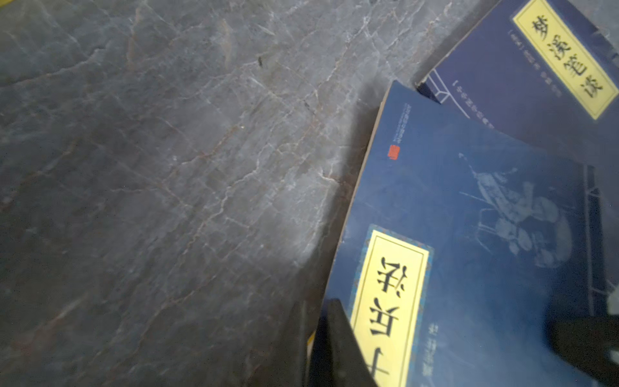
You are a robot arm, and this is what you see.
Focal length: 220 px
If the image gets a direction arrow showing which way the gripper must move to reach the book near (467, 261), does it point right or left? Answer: right
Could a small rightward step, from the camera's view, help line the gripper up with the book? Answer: yes
